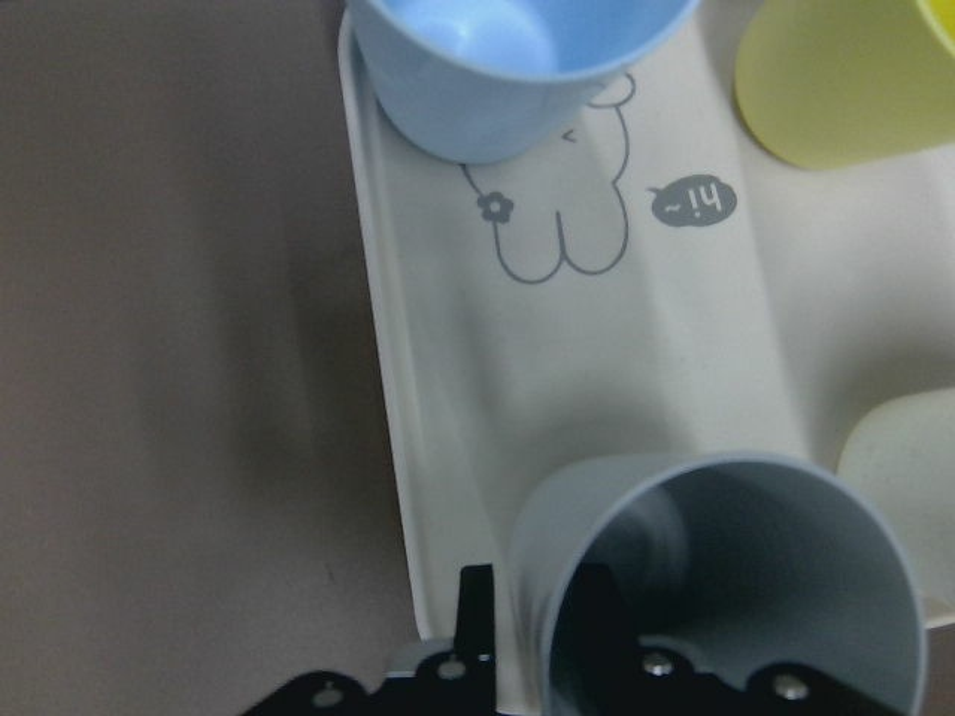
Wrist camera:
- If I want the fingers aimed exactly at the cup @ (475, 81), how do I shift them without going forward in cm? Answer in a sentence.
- To aim the arm at the cup @ (475, 81), jog it 1.3 cm left and 11.1 cm up.
